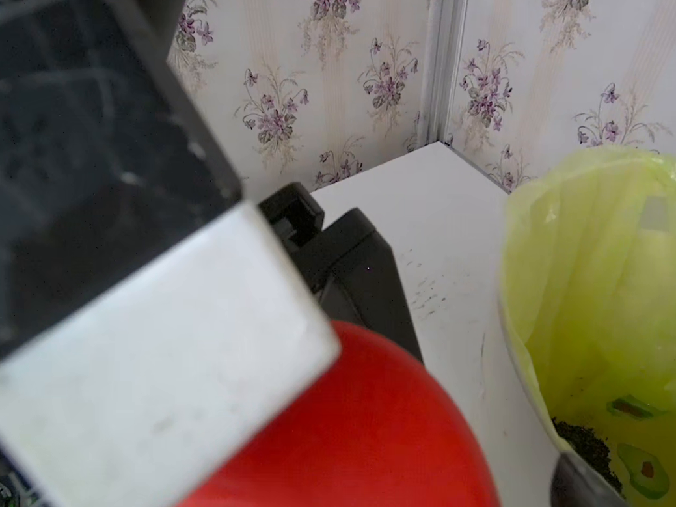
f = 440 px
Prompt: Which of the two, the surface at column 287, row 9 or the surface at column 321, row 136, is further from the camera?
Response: the surface at column 321, row 136

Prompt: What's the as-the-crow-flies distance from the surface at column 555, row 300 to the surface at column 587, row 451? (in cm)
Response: 20.2 centimetres

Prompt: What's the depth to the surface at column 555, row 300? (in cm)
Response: 30.3 centimetres

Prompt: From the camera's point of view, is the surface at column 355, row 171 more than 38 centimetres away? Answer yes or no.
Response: yes

